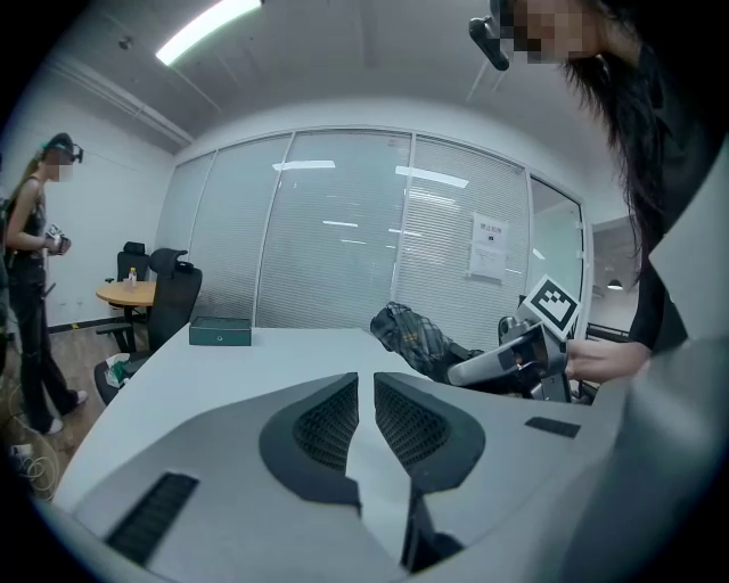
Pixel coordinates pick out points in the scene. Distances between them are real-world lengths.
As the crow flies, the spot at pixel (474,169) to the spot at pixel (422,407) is 68.2 inches.
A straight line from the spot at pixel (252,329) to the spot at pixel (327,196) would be 42.3 inches long.
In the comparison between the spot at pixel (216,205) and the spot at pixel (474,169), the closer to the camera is the spot at pixel (474,169).
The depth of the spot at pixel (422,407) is 2.4 inches.
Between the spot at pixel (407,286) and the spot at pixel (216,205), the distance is 78.2 inches.
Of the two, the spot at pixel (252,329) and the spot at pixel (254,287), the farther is the spot at pixel (254,287).
